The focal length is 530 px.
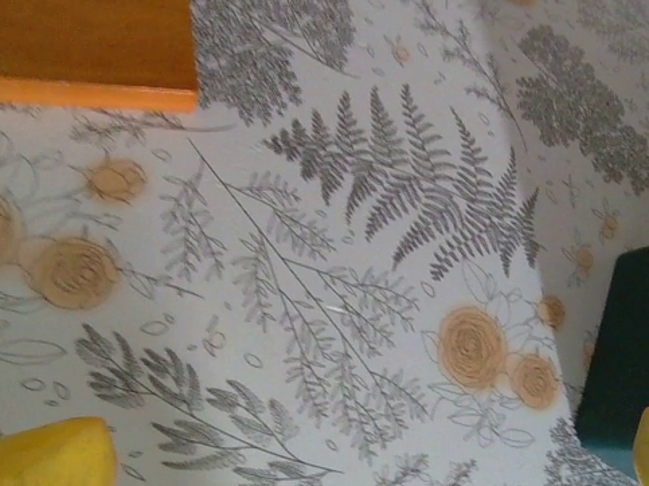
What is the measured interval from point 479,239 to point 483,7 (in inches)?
6.03

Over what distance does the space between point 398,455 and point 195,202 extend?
138 millimetres

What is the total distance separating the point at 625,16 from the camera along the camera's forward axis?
374mm

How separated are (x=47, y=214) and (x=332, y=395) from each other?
0.131 meters

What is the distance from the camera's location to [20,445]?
0.276 ft

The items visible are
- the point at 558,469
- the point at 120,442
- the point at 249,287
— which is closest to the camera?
the point at 120,442

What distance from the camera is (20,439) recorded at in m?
0.087

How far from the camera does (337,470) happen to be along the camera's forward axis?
0.212m

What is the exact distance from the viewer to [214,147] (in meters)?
0.230

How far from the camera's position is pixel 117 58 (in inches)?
8.15

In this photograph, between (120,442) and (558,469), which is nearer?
(120,442)

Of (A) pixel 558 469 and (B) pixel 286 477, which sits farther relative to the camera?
(A) pixel 558 469

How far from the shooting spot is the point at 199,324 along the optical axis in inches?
8.21

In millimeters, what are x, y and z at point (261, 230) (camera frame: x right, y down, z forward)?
(-27, -5, 228)

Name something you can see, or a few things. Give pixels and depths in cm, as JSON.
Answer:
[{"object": "orange block", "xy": [57, 6], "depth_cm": 20.4}]

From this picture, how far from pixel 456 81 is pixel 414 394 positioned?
174mm

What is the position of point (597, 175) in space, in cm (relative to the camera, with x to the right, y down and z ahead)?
(17.2, -4.3, 31.7)

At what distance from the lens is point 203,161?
227 mm
